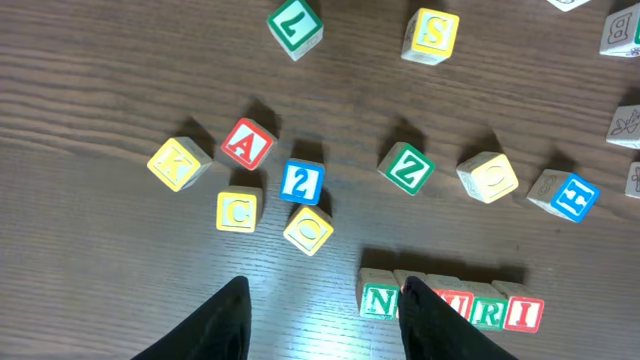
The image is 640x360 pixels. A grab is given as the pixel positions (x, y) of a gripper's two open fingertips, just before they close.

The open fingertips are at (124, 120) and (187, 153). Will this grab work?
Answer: No

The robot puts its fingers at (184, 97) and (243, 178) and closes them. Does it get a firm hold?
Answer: No

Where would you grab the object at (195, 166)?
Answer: [[161, 139], [210, 184]]

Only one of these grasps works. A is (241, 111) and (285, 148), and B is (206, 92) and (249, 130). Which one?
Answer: A

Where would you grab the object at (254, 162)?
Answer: [[232, 166], [275, 120]]

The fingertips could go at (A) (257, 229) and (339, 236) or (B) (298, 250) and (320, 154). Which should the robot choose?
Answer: B

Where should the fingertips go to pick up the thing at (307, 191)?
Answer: [[272, 205], [336, 199]]

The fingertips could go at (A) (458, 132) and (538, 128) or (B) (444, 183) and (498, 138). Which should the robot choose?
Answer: B

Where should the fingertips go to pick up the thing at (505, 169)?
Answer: [[459, 139], [493, 211]]

